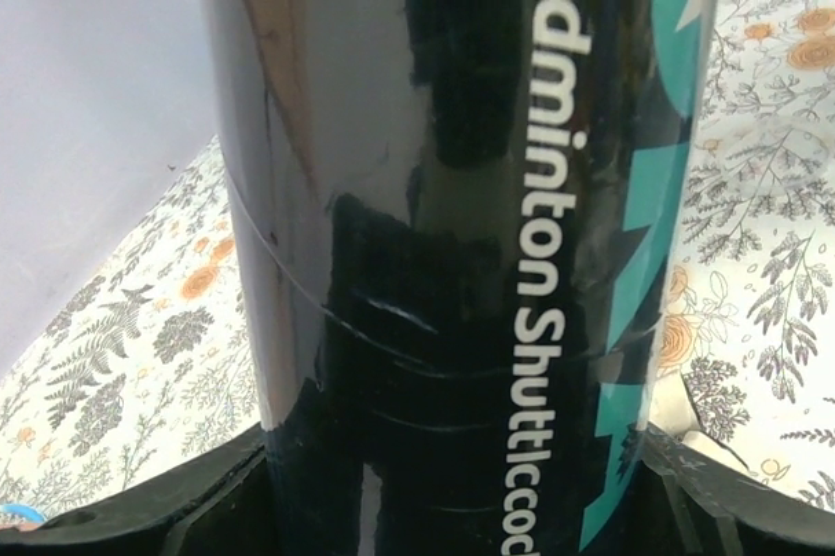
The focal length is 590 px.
The tube located at (456, 131) is located 0.10 metres from the end effector's fingertips.
